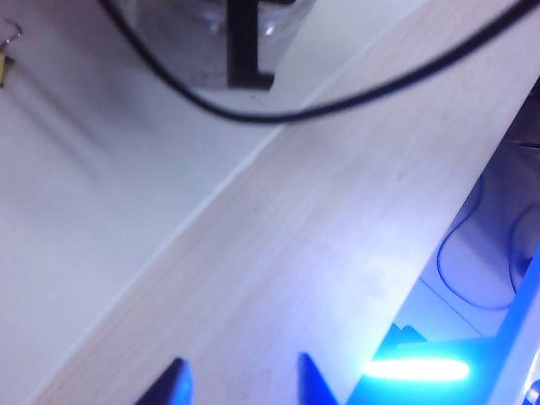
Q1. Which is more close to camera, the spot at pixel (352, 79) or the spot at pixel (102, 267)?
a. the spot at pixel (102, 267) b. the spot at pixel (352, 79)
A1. a. the spot at pixel (102, 267)

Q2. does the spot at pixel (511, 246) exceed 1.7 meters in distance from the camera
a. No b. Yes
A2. a. No

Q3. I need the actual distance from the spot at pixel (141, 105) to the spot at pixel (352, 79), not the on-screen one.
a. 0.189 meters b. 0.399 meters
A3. a. 0.189 meters

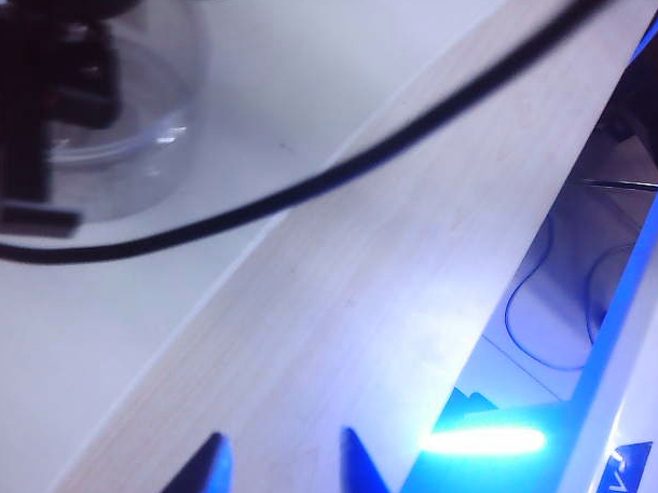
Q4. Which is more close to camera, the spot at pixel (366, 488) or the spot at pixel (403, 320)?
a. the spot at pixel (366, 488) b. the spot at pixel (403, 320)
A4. a. the spot at pixel (366, 488)

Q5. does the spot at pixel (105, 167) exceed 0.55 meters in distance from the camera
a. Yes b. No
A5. b. No

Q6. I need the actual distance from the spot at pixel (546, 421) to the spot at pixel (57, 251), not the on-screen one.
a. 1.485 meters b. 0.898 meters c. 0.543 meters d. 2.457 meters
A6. c. 0.543 meters

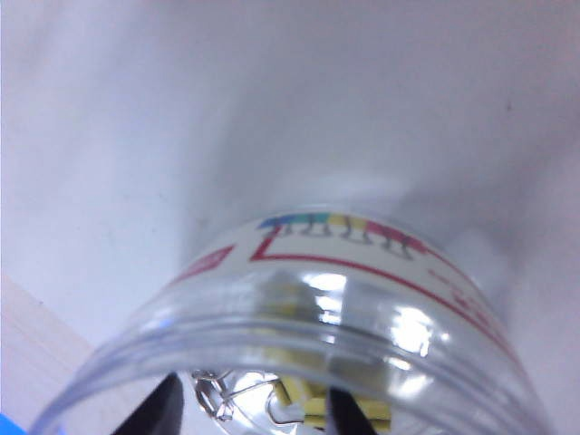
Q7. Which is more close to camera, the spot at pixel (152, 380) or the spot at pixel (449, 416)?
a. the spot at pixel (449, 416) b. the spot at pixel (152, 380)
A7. a. the spot at pixel (449, 416)

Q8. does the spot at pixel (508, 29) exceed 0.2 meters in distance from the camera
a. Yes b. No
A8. b. No

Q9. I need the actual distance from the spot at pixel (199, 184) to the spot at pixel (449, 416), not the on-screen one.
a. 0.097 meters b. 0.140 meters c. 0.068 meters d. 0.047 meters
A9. a. 0.097 meters

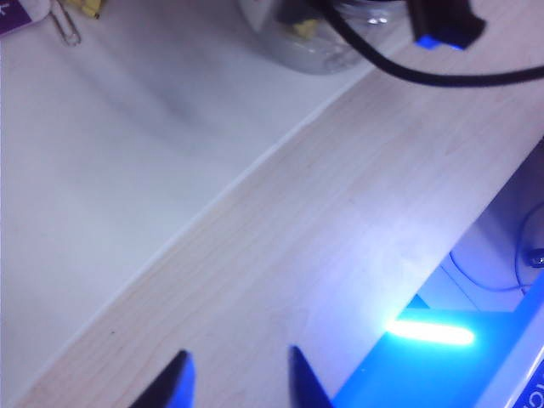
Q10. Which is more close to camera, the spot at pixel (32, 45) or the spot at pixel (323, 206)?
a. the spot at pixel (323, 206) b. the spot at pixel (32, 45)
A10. b. the spot at pixel (32, 45)

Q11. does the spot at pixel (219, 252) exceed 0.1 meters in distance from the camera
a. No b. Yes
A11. b. Yes

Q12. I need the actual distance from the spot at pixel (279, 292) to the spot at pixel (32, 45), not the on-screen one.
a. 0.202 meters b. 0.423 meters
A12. a. 0.202 meters

